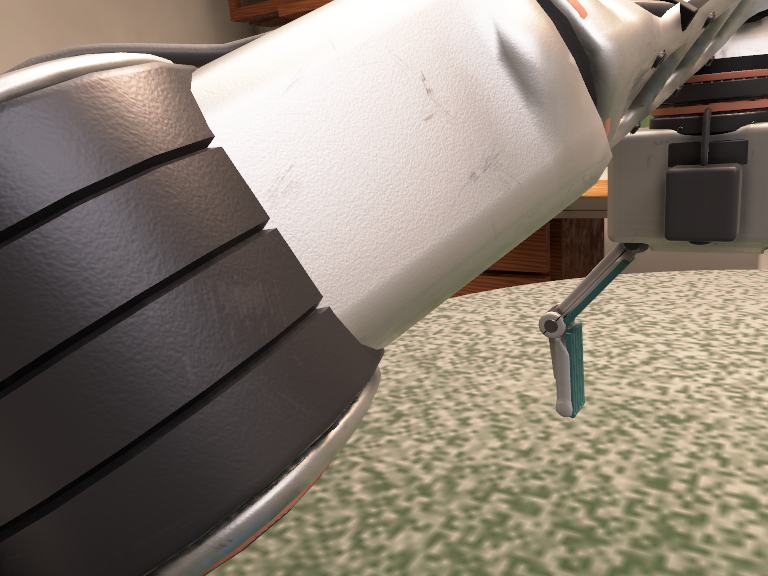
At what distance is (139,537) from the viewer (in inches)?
3.85

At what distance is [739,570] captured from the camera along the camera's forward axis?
496mm

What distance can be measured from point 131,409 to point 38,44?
3.11m

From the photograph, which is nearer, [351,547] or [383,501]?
[351,547]

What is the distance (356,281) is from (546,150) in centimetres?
5.6

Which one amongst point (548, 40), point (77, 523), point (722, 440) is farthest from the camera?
point (722, 440)

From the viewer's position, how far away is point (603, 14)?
161 millimetres

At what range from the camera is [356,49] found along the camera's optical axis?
131mm

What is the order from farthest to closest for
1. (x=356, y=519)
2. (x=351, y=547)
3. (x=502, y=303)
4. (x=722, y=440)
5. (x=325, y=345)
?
(x=502, y=303), (x=722, y=440), (x=356, y=519), (x=351, y=547), (x=325, y=345)

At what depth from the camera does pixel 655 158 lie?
0.33 metres

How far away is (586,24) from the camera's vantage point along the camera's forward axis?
6.14 inches

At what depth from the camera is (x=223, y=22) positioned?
350.4 cm

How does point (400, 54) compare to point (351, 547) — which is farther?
point (351, 547)

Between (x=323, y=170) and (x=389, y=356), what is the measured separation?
2.989 feet

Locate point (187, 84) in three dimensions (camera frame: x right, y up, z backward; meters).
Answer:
(-0.037, 0.039, -0.120)

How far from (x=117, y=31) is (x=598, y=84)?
3299 mm

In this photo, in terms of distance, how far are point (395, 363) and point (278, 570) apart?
1.578 feet

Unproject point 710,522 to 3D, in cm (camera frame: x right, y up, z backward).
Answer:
(28.5, -20.5, -55.5)

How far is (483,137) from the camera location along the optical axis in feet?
0.46

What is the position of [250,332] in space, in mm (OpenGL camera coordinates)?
(-23, -8, -108)

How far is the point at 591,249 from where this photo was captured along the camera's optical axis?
2236 millimetres

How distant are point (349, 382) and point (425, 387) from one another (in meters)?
0.79

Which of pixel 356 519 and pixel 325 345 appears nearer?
pixel 325 345
